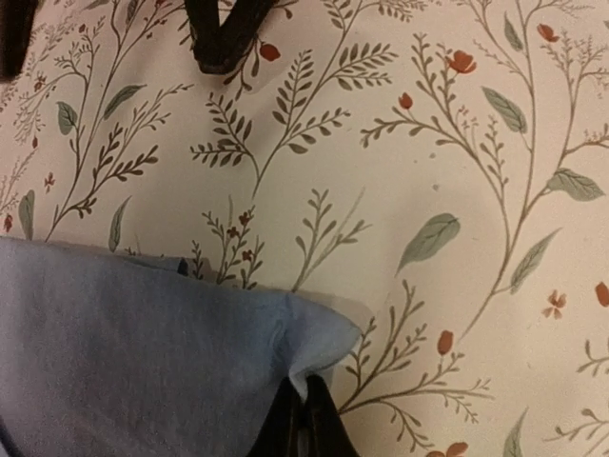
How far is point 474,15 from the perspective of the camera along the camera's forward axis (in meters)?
0.110

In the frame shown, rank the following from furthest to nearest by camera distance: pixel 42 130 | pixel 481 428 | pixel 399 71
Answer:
1. pixel 42 130
2. pixel 399 71
3. pixel 481 428

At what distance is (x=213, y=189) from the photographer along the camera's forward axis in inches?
4.66

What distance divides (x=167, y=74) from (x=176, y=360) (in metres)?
0.124

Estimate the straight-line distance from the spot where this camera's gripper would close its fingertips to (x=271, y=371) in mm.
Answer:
14

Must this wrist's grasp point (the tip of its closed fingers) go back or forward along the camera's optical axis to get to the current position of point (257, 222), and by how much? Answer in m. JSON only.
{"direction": "forward", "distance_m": 0.020}

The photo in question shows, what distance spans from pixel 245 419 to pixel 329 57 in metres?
0.142

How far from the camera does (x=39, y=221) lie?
13.6 cm

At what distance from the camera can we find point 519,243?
0.314 feet

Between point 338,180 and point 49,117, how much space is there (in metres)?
0.177

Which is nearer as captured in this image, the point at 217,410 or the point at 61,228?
the point at 217,410

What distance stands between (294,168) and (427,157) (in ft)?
0.155

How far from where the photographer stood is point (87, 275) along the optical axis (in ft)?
0.398

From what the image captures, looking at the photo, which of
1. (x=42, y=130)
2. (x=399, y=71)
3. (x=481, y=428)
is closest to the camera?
(x=481, y=428)

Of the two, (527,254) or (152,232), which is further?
(152,232)

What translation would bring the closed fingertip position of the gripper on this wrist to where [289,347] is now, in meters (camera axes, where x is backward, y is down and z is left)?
(-0.009, -0.011, 0.004)

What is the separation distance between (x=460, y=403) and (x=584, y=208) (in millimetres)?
86

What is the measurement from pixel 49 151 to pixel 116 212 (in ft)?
0.240

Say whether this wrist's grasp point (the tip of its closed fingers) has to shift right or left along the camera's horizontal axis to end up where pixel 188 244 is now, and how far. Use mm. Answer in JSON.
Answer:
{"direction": "left", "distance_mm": 43}

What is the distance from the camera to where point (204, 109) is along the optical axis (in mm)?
125

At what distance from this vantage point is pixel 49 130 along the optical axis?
146 millimetres

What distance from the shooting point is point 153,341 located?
112 millimetres

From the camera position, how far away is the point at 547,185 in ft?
0.316

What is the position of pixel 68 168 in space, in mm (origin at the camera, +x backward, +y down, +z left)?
(-137, -29, 120)

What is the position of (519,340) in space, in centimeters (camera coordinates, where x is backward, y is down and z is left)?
(-9.1, 4.0, -7.6)

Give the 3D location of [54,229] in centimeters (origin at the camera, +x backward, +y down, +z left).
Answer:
(-13.3, 0.3, 12.6)

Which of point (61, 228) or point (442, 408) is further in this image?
point (61, 228)
